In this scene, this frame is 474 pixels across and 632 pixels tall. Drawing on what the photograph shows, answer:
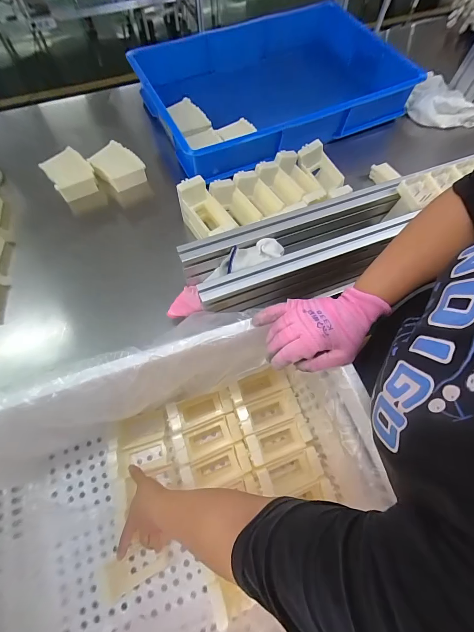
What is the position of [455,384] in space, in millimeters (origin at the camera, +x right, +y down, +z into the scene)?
(160, 50, 210)

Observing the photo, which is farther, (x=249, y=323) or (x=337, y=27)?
(x=337, y=27)

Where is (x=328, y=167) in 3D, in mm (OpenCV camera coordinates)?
(202, -328, 631)

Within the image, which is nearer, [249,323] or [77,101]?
[249,323]

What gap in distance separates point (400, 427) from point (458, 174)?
19.05 inches

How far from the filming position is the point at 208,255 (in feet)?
1.406

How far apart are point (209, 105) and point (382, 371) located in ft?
3.034

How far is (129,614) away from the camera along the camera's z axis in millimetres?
474

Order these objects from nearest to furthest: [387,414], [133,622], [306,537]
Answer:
[306,537]
[387,414]
[133,622]

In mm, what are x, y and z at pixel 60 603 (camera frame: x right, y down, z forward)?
(-297, 485, 482)

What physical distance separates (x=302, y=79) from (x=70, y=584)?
1.281 metres

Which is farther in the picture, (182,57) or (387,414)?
(182,57)

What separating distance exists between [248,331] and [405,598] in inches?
10.48

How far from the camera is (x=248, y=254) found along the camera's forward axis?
432 mm

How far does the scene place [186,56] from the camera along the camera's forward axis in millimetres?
743

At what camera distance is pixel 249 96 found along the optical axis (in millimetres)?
853

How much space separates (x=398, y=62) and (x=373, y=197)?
601 millimetres

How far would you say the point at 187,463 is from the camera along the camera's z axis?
0.481 metres

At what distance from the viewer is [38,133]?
0.915m

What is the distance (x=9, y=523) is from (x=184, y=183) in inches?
24.19

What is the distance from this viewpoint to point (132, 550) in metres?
0.512

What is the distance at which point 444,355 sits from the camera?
22.4 centimetres

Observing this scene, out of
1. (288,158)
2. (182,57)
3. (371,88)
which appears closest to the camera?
(288,158)
